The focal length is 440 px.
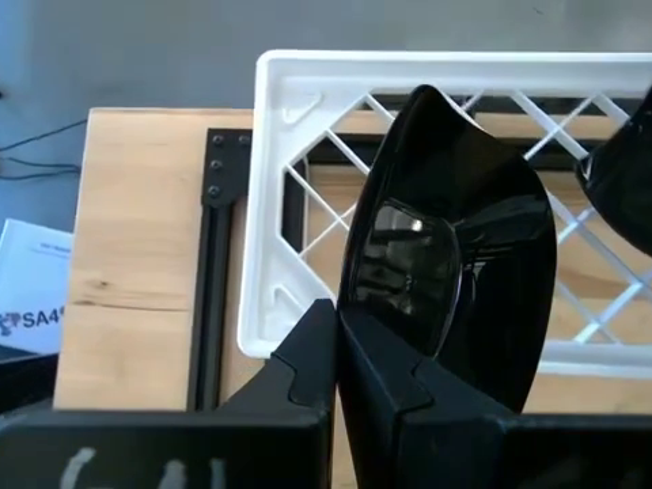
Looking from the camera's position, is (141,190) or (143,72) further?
(143,72)

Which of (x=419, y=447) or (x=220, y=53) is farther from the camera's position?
(x=220, y=53)

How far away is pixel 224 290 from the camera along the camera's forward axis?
1.065 feet

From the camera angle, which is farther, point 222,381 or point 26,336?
point 26,336

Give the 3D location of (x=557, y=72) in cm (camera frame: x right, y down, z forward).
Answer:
(10.3, -7.6, 20.1)

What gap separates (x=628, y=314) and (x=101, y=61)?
135.9 centimetres

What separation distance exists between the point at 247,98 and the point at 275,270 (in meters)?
1.073

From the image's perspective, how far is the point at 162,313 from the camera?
337mm

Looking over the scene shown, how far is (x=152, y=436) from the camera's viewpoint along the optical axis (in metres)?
0.034

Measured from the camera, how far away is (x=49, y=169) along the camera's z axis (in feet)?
3.801

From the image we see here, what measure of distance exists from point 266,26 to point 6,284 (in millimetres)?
955

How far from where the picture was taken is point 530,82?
8.07 inches

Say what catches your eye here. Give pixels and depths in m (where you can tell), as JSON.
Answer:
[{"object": "wavy black plate", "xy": [448, 265]}, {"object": "rack", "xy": [298, 204], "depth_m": 0.338}]

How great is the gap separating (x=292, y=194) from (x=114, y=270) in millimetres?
156

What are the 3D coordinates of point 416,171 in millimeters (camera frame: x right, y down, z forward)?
(26, -21, 131)

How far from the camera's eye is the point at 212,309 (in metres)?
0.323

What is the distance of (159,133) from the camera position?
0.358m

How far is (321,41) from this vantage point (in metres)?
1.208
